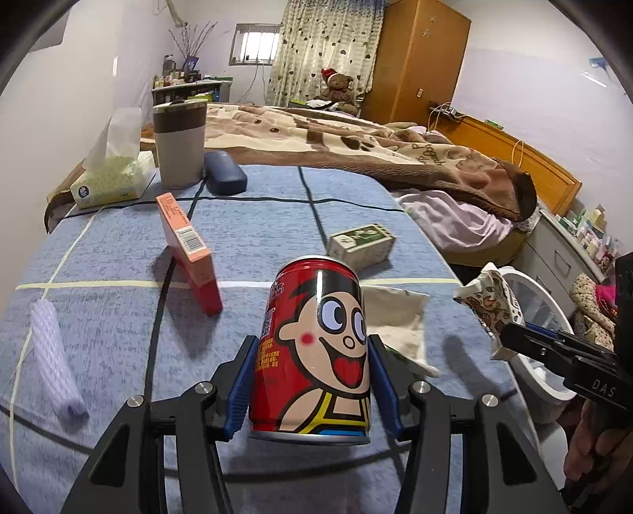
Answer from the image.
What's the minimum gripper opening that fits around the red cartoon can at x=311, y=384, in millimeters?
46 millimeters
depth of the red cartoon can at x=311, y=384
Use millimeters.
79 millimeters
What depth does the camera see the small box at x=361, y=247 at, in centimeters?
22.8 centimeters
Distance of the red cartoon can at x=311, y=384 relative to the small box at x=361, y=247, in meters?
0.169 meters
